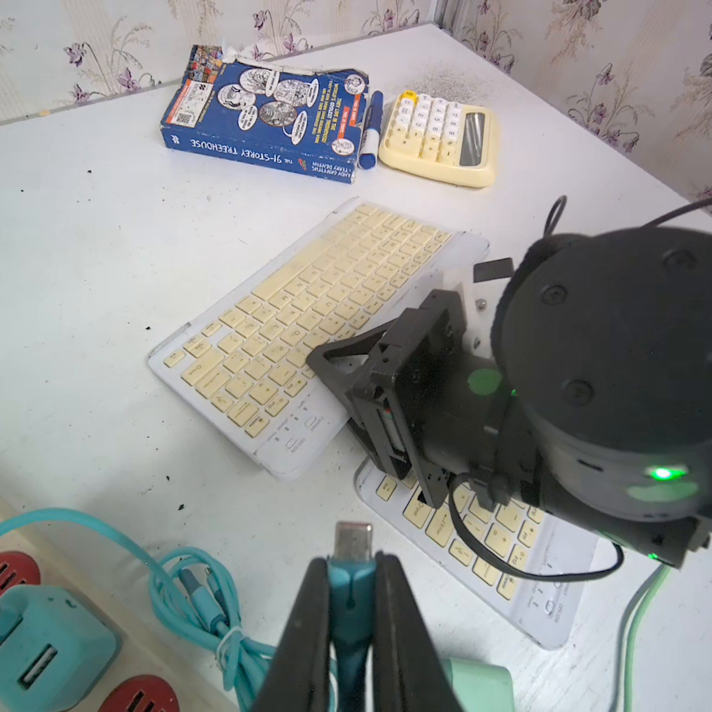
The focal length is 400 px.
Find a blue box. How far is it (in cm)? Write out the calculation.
Location: (262, 114)
Opposite edges: (177, 92), (362, 128)
Apparent size = √((362 − 177)² + (128 − 92)²) = 188 px
Actual size ≈ 19.5 cm
Depth = focal length × actual size / apparent size = 400 × 19.5 / 188 = 41.5 cm
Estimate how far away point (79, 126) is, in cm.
41.4
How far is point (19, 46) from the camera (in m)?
0.413
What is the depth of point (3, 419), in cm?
26.0
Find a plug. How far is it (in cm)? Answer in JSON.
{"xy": [32, 644], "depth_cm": 14.5}
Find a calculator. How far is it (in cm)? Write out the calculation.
Location: (440, 142)
Opposite edges: (386, 127), (497, 152)
Apparent size = √((497 − 386)² + (152 − 127)²) = 114 px
Actual size ≈ 12.3 cm
Depth = focal length × actual size / apparent size = 400 × 12.3 / 114 = 43.2 cm
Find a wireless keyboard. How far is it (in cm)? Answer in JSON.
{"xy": [365, 265], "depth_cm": 35.9}
